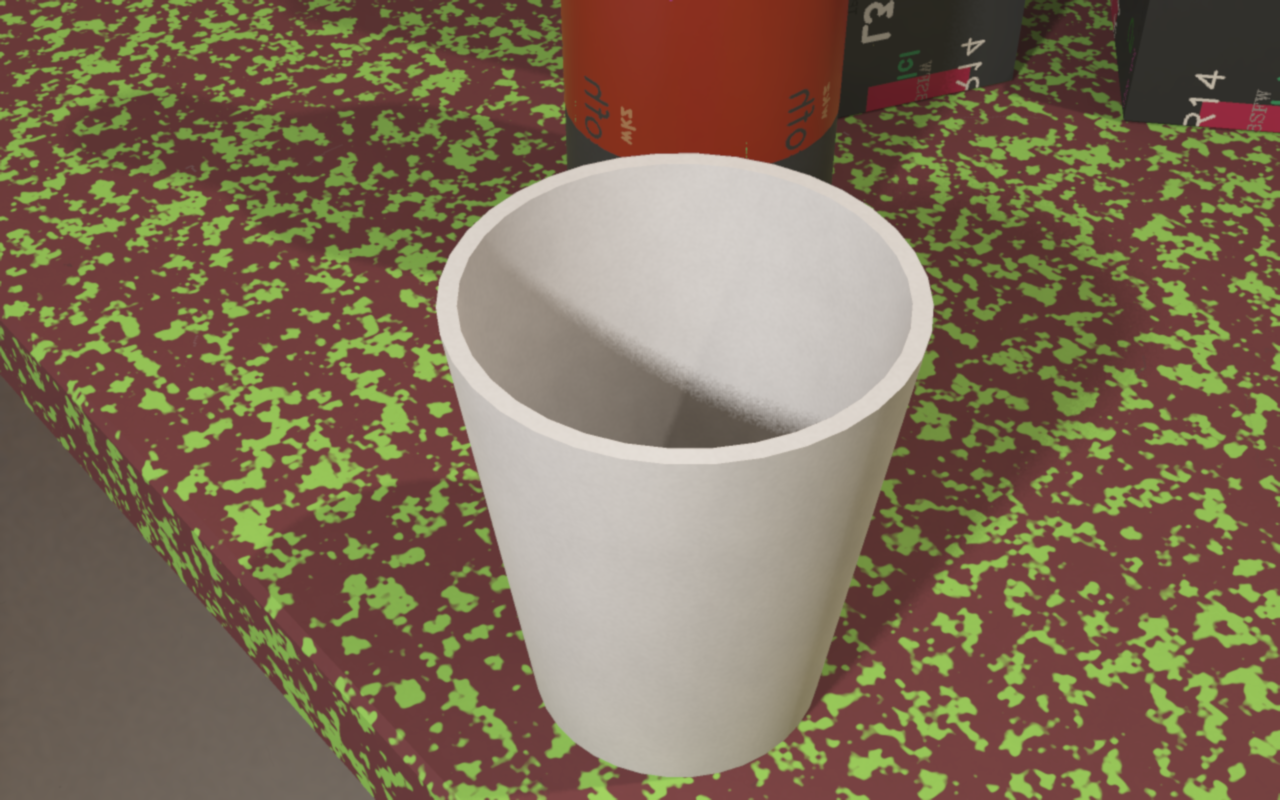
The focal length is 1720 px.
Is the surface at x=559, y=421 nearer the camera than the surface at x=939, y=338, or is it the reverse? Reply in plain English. Should be the surface at x=559, y=421.
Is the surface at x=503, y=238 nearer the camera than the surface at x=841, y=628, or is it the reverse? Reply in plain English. Should be the surface at x=503, y=238.
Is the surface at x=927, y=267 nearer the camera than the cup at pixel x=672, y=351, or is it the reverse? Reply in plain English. Should be the cup at pixel x=672, y=351.
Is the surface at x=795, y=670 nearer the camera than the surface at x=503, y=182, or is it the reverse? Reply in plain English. Should be the surface at x=795, y=670.
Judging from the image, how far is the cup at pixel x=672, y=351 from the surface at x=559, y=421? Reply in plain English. Close to 0.9 in.
